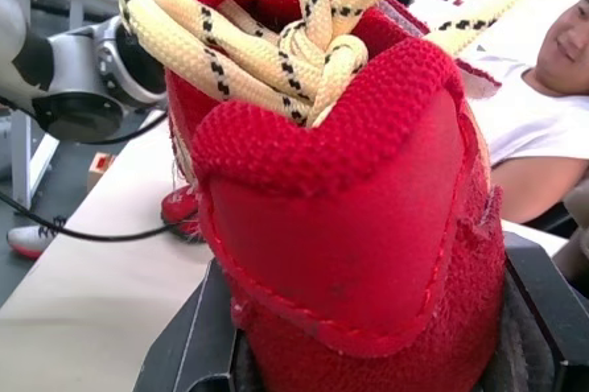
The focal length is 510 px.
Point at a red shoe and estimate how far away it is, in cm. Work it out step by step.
Position in the image: (180, 206)
Edges: (176, 190), (183, 240)
Apparent size = √((183 - 176)² + (240 - 190)²) = 50 px
Physical size ≈ 5.2 cm
Distance = focal length × physical size / apparent size = 510 × 5.2 / 50 = 53.0 cm
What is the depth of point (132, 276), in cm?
46.4
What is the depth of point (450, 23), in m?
0.066
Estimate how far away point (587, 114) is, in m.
0.978
